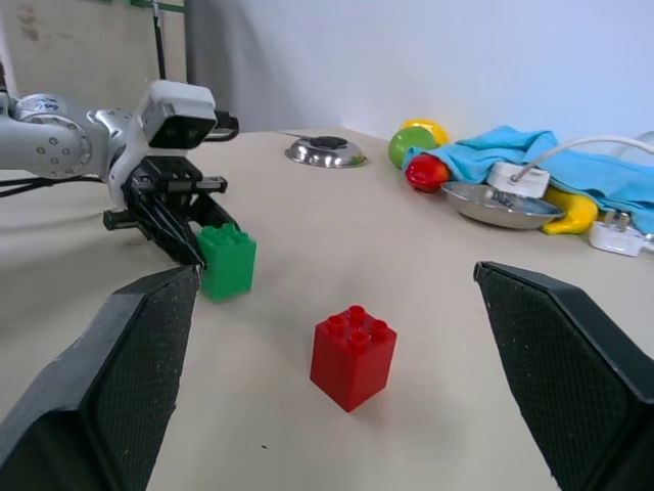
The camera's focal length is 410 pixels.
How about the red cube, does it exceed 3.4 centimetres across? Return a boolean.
True
